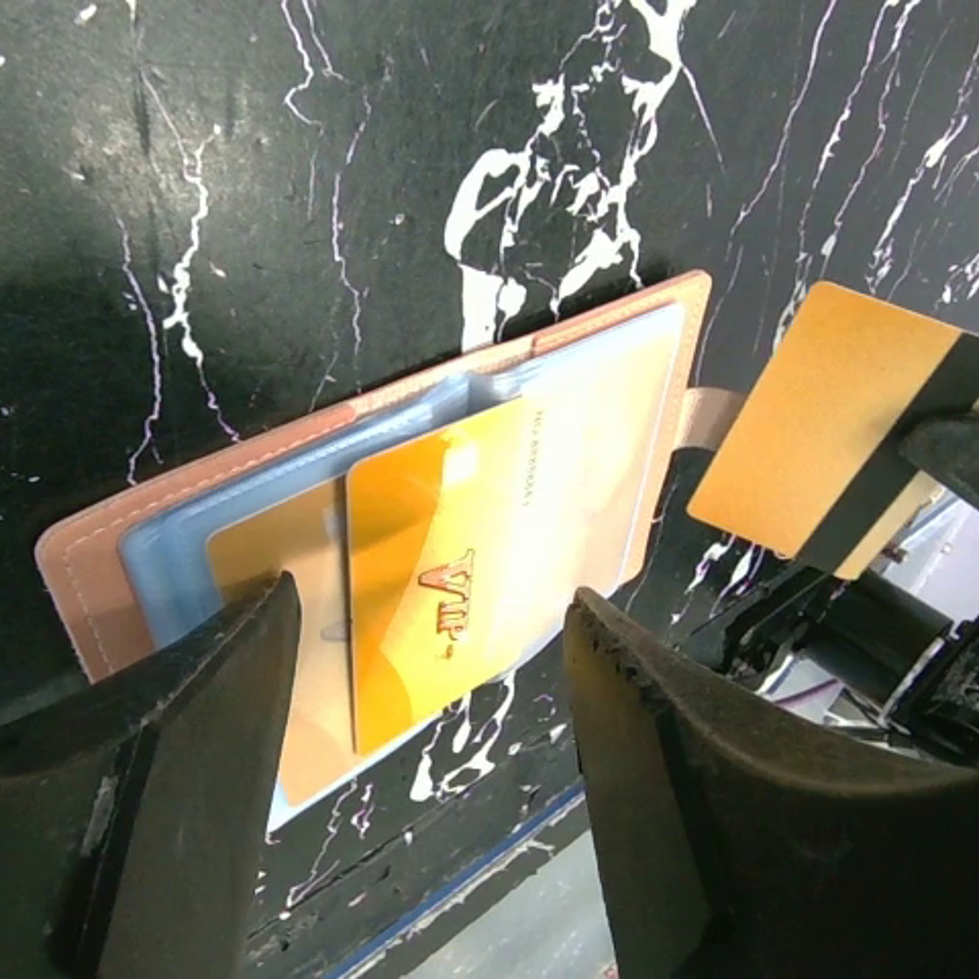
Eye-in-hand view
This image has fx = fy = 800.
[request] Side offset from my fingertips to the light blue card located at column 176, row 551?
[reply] left by 4.1cm
